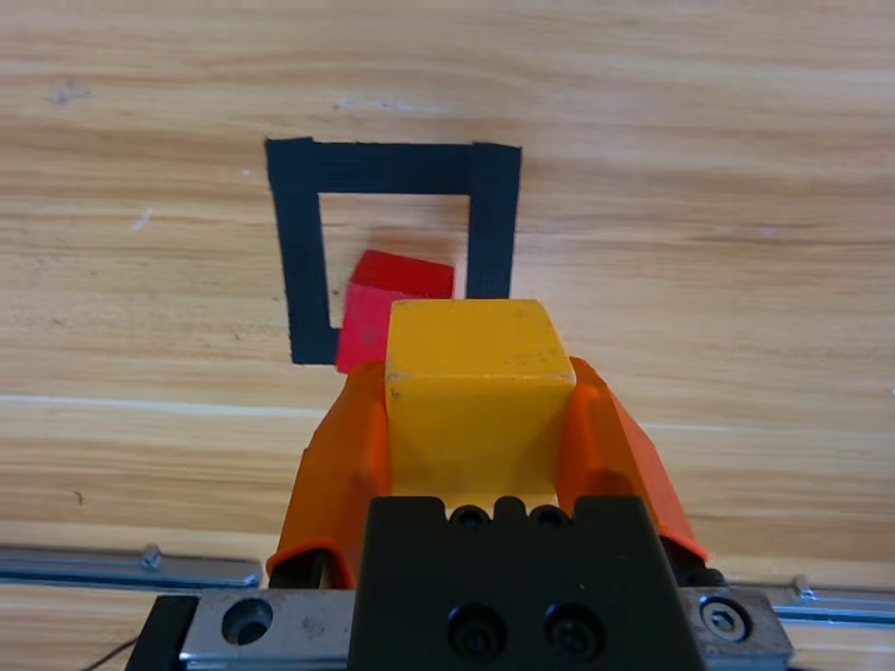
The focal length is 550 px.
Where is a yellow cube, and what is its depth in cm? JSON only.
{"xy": [480, 376], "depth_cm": 12.0}
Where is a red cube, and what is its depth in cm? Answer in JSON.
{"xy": [386, 278], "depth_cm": 21.7}
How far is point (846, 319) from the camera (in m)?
0.24
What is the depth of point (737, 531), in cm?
30.7
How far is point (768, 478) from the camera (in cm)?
28.8
